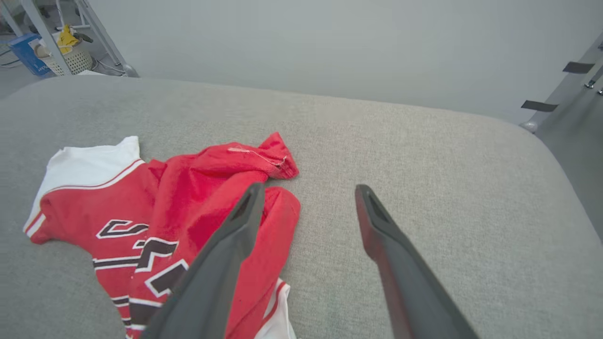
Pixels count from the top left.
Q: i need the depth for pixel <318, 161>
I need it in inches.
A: 11.7 in
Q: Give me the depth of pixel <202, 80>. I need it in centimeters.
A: 72.0 cm
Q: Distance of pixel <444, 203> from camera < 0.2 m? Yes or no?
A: no
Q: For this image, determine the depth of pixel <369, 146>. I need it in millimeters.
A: 314 mm
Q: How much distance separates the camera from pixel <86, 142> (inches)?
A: 13.3 in
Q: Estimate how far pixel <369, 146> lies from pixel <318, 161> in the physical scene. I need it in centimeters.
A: 7.6 cm
